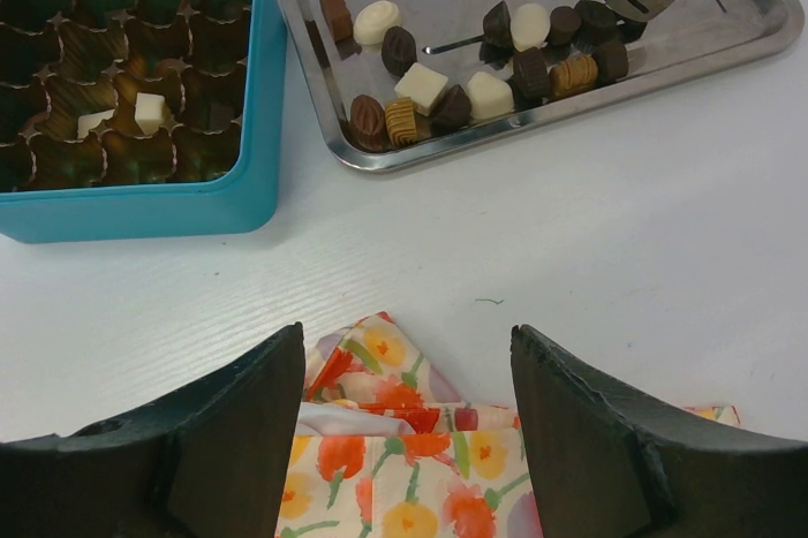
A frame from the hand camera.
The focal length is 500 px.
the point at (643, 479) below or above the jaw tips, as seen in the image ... below
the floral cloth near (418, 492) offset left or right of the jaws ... right: 0.5 centimetres
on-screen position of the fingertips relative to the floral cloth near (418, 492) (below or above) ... above
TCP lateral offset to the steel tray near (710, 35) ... right: 21.8 centimetres
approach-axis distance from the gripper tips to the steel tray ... 28.1 centimetres
